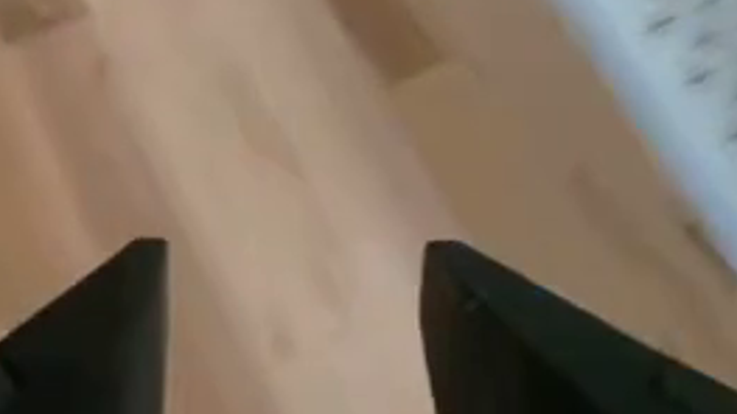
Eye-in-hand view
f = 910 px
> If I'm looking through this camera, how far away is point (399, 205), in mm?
approx. 358 millimetres
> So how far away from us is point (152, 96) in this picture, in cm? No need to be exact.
approx. 36 centimetres
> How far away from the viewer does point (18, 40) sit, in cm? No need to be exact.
approx. 35 centimetres
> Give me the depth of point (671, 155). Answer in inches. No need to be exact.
approx. 9 inches
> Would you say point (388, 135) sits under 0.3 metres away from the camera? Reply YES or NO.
NO
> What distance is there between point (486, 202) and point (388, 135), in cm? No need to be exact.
approx. 5 centimetres
